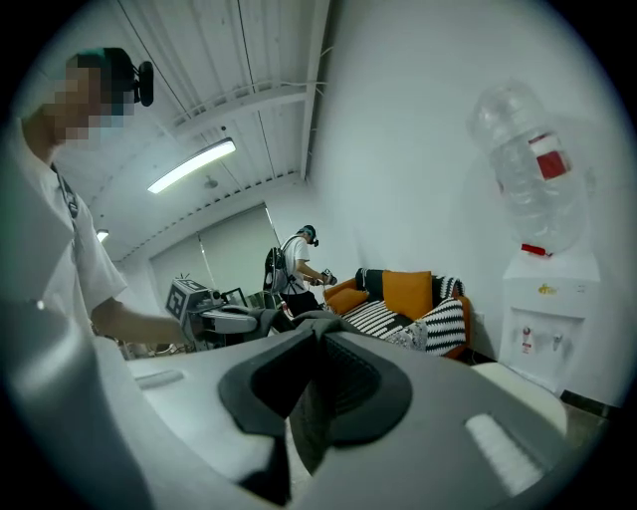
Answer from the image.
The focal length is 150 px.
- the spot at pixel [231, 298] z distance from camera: 8 ft
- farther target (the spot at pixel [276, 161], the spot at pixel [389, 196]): The spot at pixel [276, 161]
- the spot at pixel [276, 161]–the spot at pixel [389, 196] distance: 7 ft
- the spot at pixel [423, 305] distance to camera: 3 ft
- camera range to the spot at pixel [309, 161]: 8 ft
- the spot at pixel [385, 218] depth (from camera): 4 ft
